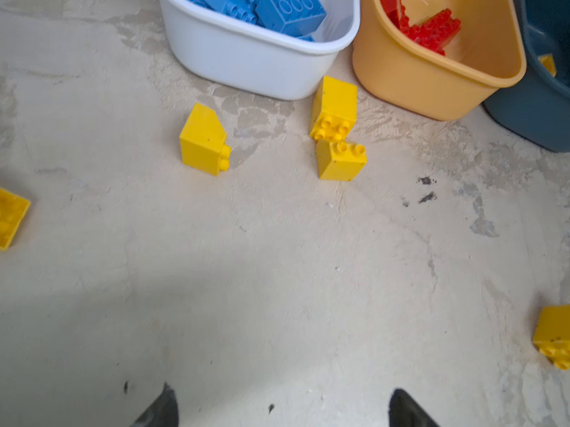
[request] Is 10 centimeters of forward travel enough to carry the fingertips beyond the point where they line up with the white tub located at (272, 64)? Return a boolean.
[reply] False
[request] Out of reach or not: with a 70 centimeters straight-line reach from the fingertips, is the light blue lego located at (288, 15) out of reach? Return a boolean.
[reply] False
